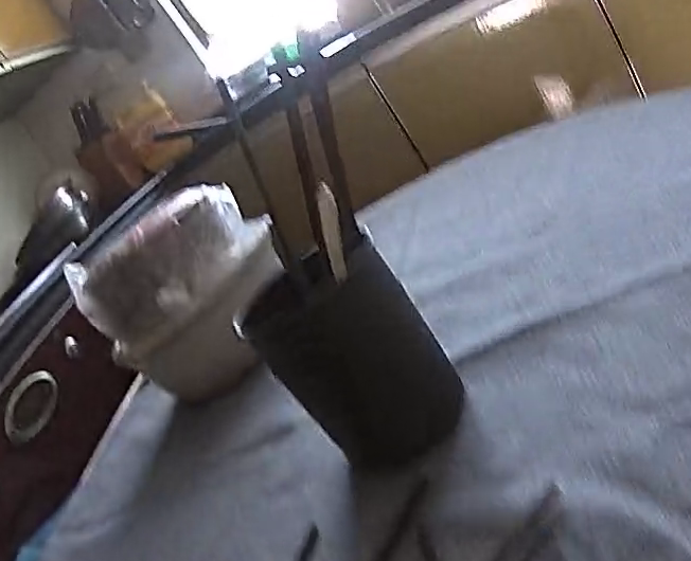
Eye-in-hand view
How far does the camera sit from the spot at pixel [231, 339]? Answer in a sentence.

From the lens, the spot at pixel [231, 339] is about 0.539 m away.

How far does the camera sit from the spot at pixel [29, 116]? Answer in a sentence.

From the lens, the spot at pixel [29, 116] is about 1.800 m away.

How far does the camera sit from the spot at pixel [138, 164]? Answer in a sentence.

From the lens, the spot at pixel [138, 164] is about 1.773 m away.

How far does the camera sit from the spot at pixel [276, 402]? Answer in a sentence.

From the lens, the spot at pixel [276, 402] is about 0.475 m away.

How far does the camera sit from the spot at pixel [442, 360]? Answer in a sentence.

From the lens, the spot at pixel [442, 360] is about 0.330 m away.

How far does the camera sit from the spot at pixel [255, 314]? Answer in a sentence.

From the lens, the spot at pixel [255, 314] is about 0.339 m away.

